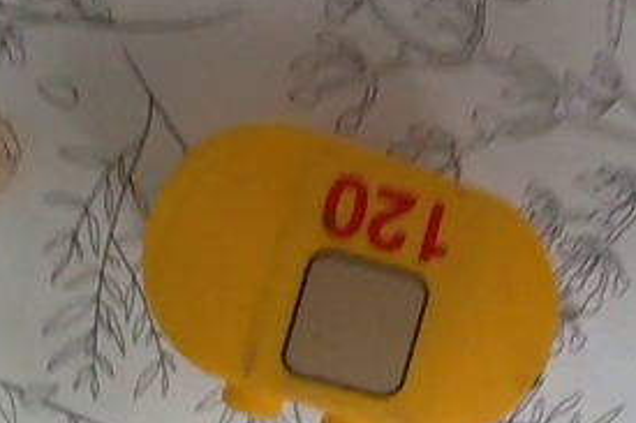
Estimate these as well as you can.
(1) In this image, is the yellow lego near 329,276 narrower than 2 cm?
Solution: No
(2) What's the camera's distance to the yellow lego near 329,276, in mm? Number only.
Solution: 134
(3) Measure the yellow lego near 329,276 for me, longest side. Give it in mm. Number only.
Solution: 63
